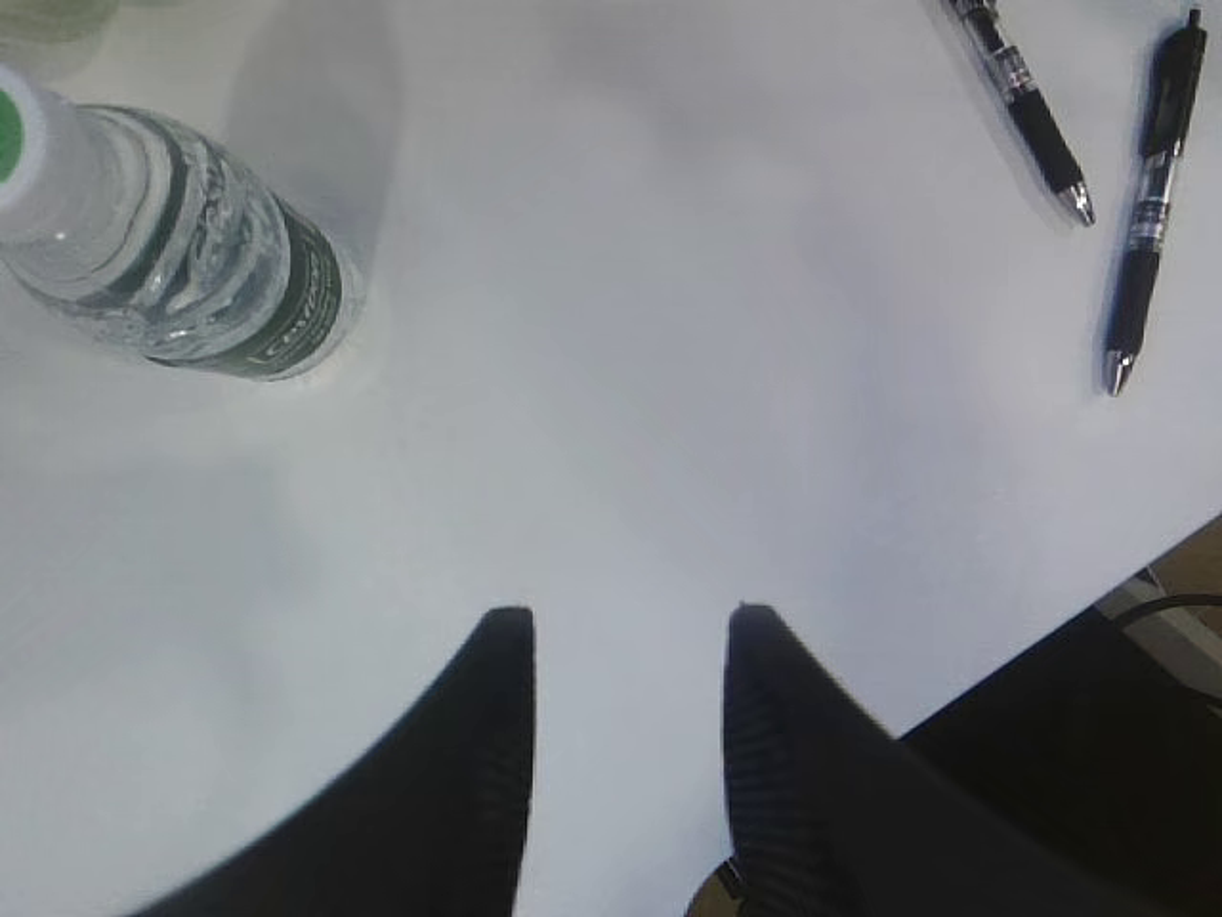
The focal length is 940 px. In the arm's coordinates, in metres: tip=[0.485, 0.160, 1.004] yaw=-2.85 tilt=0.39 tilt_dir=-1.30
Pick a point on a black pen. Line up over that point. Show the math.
Black pen: at (1180, 56)
Where the gripper would land: (615, 526)
Offset right in the picture ≈ 0.209 m
Offset up in the picture ≈ 0.176 m
Picture right, in the arm's axes = (cos(yaw), sin(yaw)) = (cos(-2.85), sin(-2.85)) = (-0.958, -0.287)
Picture up, in the arm's axes = (-sin(yaw), cos(yaw)) = (0.287, -0.958)
Move = offset right × picture right + offset up × picture up = 0.209 × (-0.958, -0.287) + 0.176 × (0.287, -0.958) = (-0.150, -0.229) m
Goal = tip + move = (0.485, 0.160) + (-0.150, -0.229) = (0.335, -0.069) m
Length of the move = √((-0.150)² + (-0.229)²) = 0.274 m
Already lined up (within 0.02 m)? 0.274 ≥ 0.02, so no
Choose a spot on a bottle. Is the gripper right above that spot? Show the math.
Bottle: at (138, 228)
Where the gripper would land: (615, 526)
Offset right in the picture ≈ -0.109 m
Offset up in the picture ≈ 0.078 m
Picture right, in the arm's axes = (cos(yaw), sin(yaw)) = (cos(-2.85), sin(-2.85)) = (-0.958, -0.287)
Picture up, in the arm's axes = (-sin(yaw), cos(yaw)) = (0.287, -0.958)
Move = offset right × picture right + offset up × picture up = -0.109 × (-0.958, -0.287) + 0.078 × (0.287, -0.958) = (0.127, -0.043) m
Goal = tip + move = (0.485, 0.160) + (0.127, -0.043) = (0.612, 0.117) m
Length of the move = √(0.127² + (-0.043)²) = 0.134 m
Lined up (within 0.02 m)? 0.134 ≥ 0.02, so no
